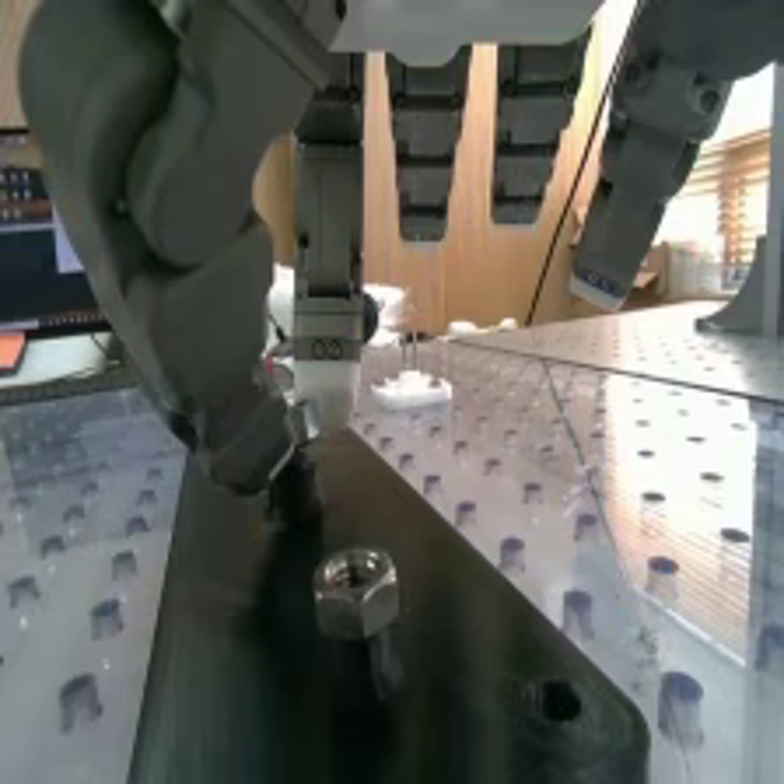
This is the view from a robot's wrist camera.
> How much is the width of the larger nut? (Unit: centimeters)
1.2
